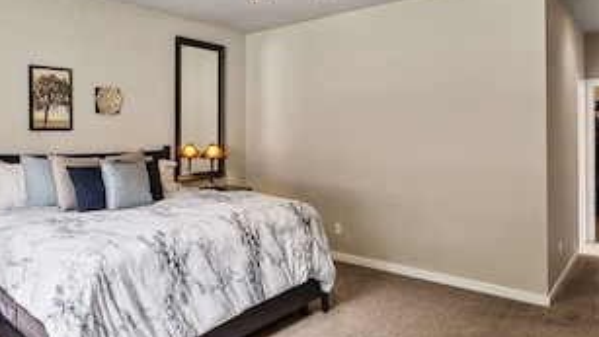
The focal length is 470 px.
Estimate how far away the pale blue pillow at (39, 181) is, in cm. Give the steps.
Edge pixels: (35, 155), (41, 207)
True span ≈ 39.7 cm
Span in the image = √((41 - 35)² + (207 - 155)²) = 52 px
Depth = focal length × true span / span in the image = 470 × 39.7 / 52 = 358.8 cm
